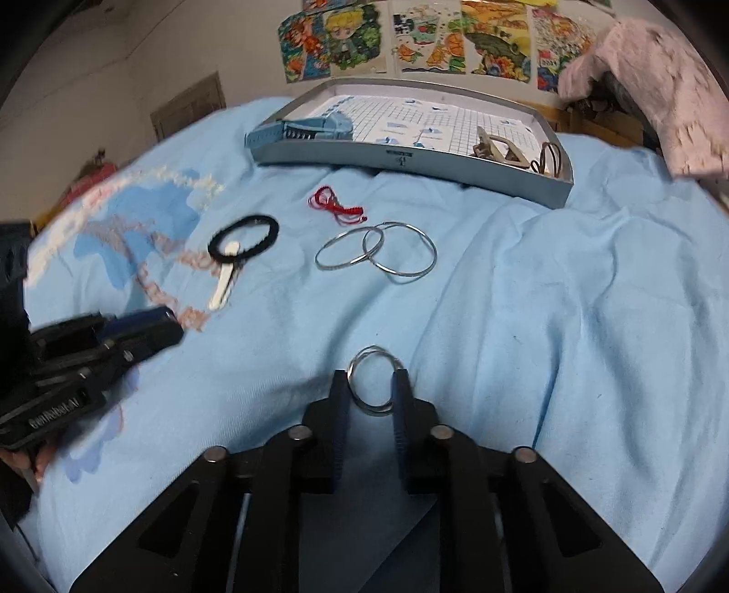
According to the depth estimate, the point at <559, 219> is 6.2 inches from the camera.
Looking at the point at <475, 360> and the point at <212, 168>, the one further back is the point at <212, 168>.
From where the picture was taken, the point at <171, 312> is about 5.7 inches away.
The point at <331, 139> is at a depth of 9.3 inches.
